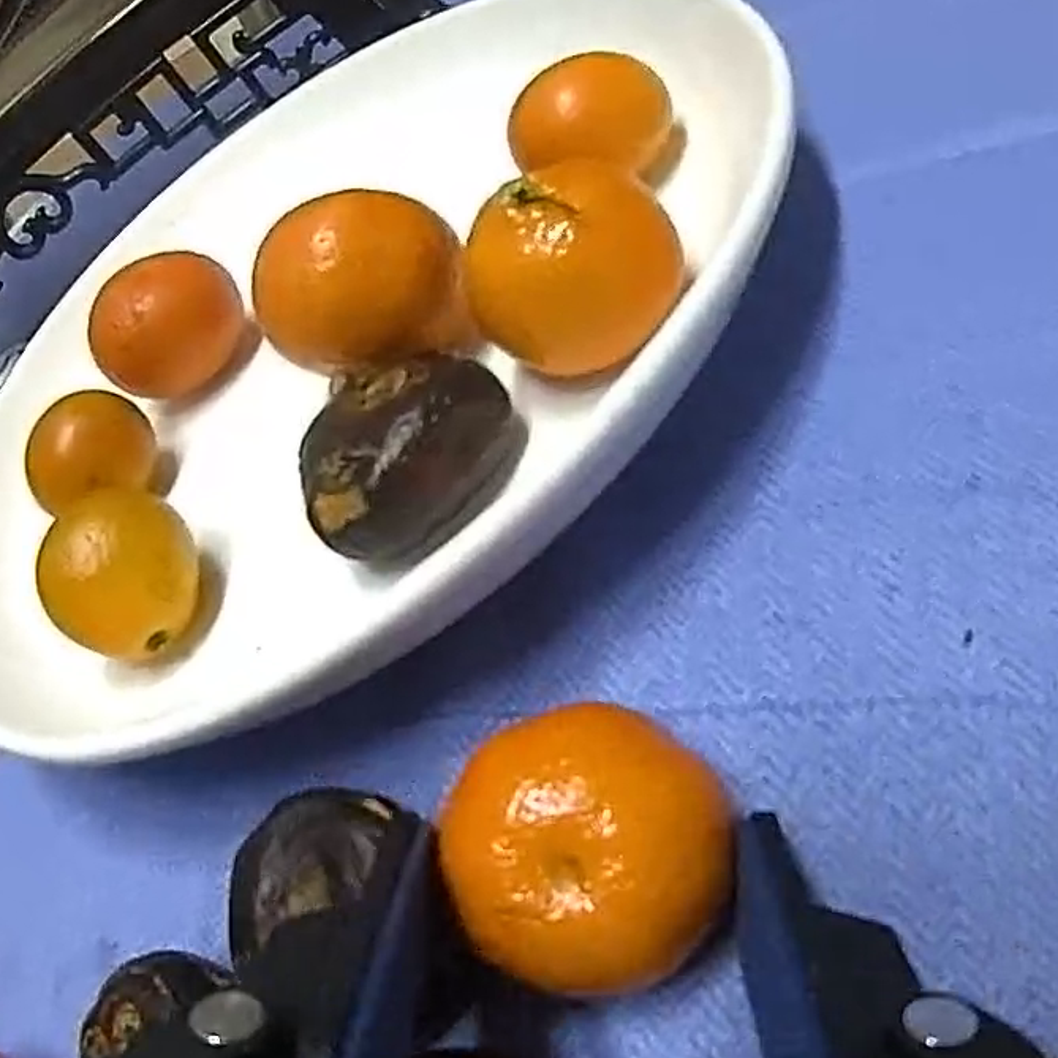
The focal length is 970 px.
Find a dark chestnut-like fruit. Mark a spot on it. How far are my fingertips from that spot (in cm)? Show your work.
Where the fingertips would meet: pixel (587, 854), depth ~ 12.9 cm
Dark chestnut-like fruit: pixel (407, 451), depth ~ 16.2 cm
Ahead = object depth - fingertip depth = 16.2 - 12.9 = 3.3 cm
Right of the fingertips ~ -3.0 cm
Down from the fingertips ~ -5.9 cm
Distance = sqrt(ahead**2 + right**2 + down**2) = sqrt(3.3**2 + (-3.0)**2 + (-5.9)**2) = 7.4 cm
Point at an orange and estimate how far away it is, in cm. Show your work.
Location: (582, 829)
Edge pixels: (543, 713), (635, 989)
Size in the image = sqrt((635 - 543)**2 + (989 - 713)**2) = 291 px
Real size ~ 3.6 cm
Distance from the camera = focal length * real size / size in the image = 970 * 3.6 / 291 = 12.0 cm
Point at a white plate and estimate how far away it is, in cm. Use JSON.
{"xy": [416, 108], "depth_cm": 28.0}
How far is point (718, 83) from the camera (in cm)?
19.3
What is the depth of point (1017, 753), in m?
0.118
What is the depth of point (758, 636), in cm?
14.6
